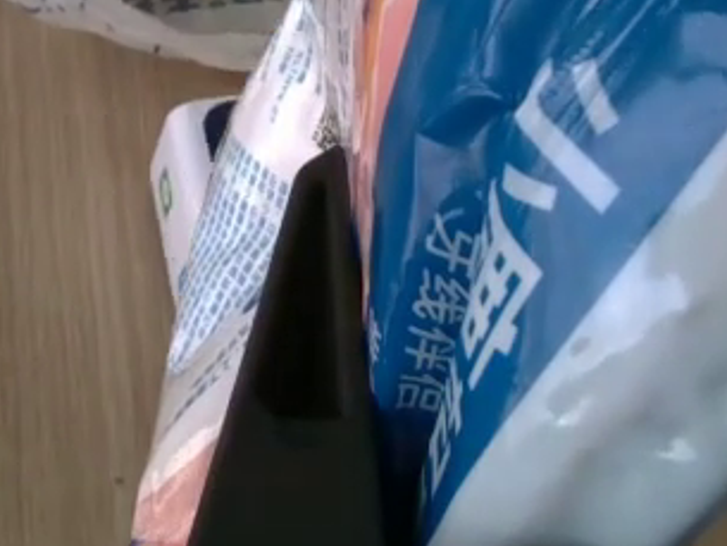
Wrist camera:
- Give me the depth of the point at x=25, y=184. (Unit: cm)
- Approx. 33.0 cm.
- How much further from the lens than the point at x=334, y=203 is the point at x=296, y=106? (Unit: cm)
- Approx. 2.9 cm.
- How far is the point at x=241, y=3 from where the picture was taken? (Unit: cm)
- Approx. 40.4 cm.
